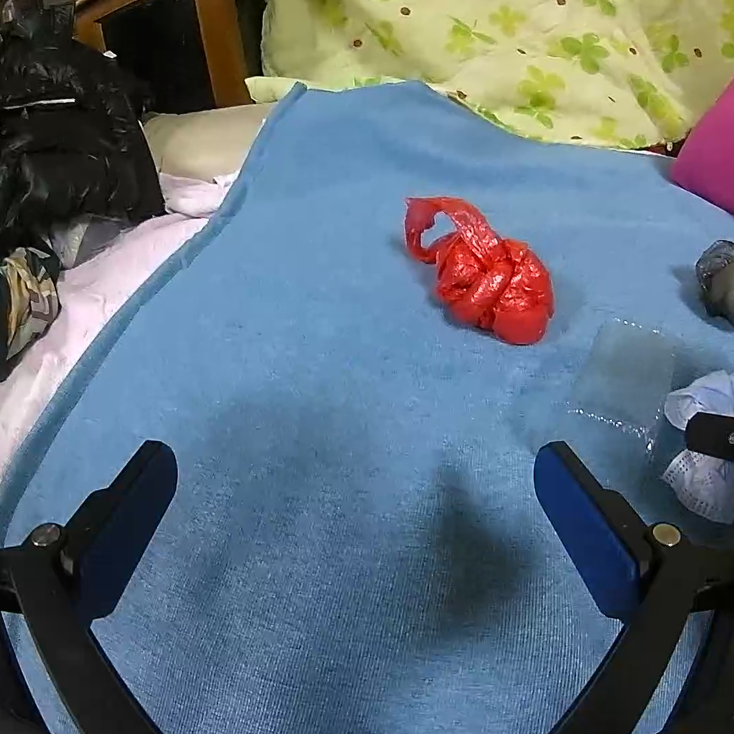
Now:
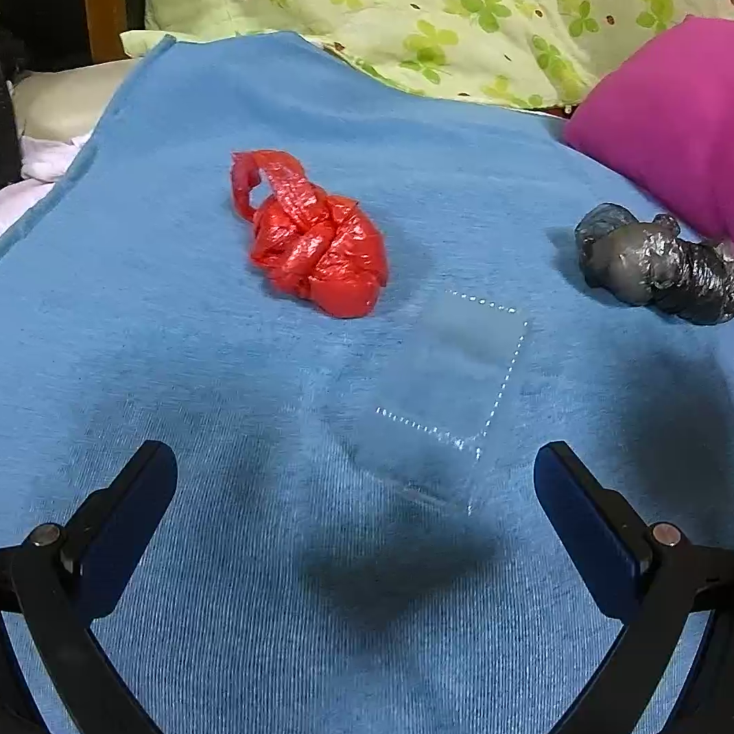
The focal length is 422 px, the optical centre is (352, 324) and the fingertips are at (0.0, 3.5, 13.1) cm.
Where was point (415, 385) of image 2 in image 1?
[591, 401]
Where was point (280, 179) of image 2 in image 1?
[465, 223]
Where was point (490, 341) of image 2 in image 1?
[647, 364]
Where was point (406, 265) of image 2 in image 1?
[562, 300]
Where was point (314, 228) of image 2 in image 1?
[496, 266]
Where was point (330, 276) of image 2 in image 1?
[511, 307]
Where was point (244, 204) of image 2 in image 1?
[417, 244]
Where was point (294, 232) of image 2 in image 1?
[479, 269]
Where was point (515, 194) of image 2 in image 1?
[641, 234]
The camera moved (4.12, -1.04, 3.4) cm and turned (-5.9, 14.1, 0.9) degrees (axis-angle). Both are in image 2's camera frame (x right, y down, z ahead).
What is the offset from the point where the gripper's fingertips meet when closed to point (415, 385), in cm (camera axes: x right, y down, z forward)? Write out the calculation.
Same point in image 1: (591, 401)
Lens distortion: too large to triangulate
Estimated depth ≈ 14.2 cm
Right of the camera = (x - centre x) · depth / focal length = (415 - 352) · 14.2 / 422 = 2.1 cm
Down from the camera = (y - centre y) · depth / focal length = (385 - 324) · 14.2 / 422 = 2.1 cm
Offset = (right, down, depth) - fingertips = (2.1, 2.1, 14.2) - (0.0, 3.5, 13.1) = (2.1, -1.4, 1.1) cm
Between the fingers? maybe
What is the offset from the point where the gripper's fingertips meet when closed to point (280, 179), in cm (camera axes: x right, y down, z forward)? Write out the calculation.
Same point in image 1: (465, 223)
Lens distortion: too large to triangulate
Estimated depth ≈ 20.2 cm
Right of the camera ≈ -3.7 cm
Down from the camera ≈ -7.3 cm
Offset = (right, down, depth) - fingertips = (-3.7, -7.3, 20.2) - (0.0, 3.5, 13.1) = (-3.7, -10.8, 7.1) cm
Between the fingers? no
